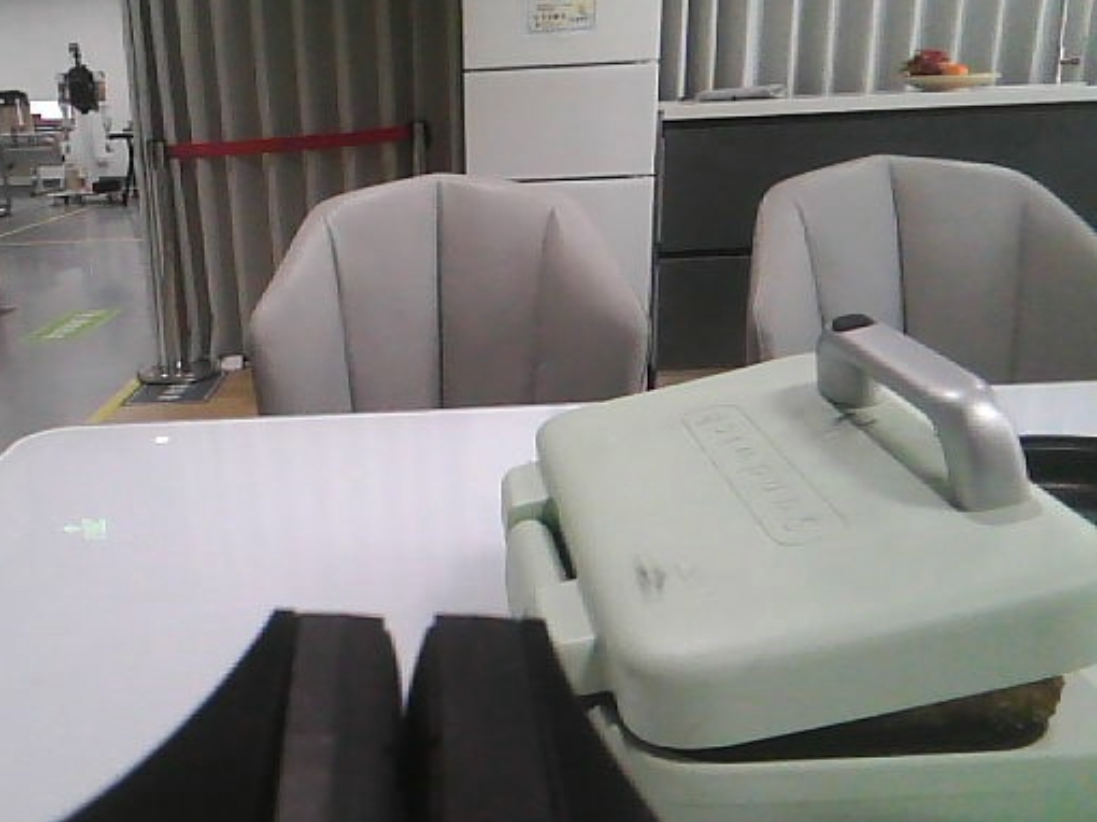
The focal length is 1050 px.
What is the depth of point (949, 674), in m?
0.329
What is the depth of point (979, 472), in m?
0.360
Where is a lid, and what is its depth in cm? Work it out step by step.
Pixel: (799, 558)
Edge pixels: (585, 607), (1024, 476)
Size in the image = √((1024 − 585)² + (607 − 476)²) = 458 px
Real size ≈ 15.4 cm
Distance = focal length × real size / size in the image = 1050 × 15.4 / 458 = 35.3 cm
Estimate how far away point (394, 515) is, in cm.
71.1
